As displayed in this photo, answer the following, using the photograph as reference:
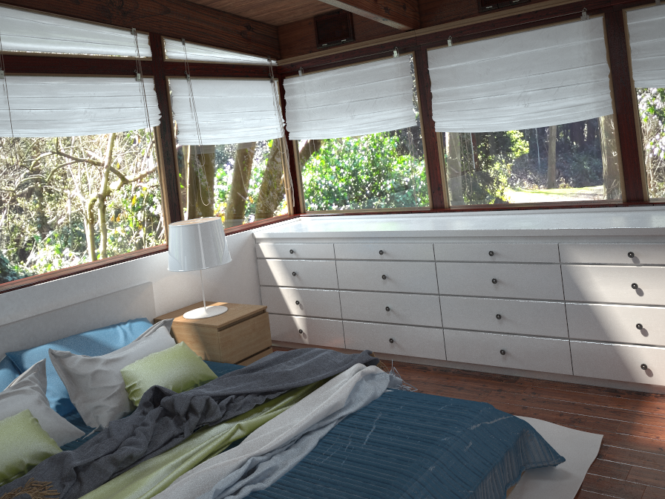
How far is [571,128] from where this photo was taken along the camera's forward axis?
13.6 feet

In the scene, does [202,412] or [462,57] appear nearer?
[202,412]

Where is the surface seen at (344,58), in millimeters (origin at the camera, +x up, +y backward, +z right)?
(1509, -4983, 98)

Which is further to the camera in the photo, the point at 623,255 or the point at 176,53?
the point at 176,53

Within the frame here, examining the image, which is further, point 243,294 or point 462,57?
point 243,294

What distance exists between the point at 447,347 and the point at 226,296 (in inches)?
64.1

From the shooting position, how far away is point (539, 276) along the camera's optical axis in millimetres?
3756

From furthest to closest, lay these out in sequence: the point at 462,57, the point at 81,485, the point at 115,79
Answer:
the point at 462,57 → the point at 115,79 → the point at 81,485

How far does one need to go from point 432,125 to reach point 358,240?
1.05m

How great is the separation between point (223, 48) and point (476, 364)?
2938 mm

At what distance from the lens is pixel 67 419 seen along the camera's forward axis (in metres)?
3.35

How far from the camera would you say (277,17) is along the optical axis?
519 cm

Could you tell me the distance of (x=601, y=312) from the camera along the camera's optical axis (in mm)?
3599

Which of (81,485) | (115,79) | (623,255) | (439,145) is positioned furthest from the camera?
(439,145)

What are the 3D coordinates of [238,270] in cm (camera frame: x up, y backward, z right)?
(-15, -491, -70)

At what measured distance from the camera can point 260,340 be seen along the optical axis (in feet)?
13.8

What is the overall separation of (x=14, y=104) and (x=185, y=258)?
1.32 meters

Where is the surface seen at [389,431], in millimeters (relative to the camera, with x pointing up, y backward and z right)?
(-731, -2807, 232)

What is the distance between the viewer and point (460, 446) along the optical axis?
2.66 metres

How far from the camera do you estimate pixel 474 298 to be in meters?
4.03

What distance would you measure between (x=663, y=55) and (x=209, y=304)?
128 inches

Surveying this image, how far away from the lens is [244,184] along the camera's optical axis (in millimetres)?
5142

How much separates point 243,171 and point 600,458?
10.5ft
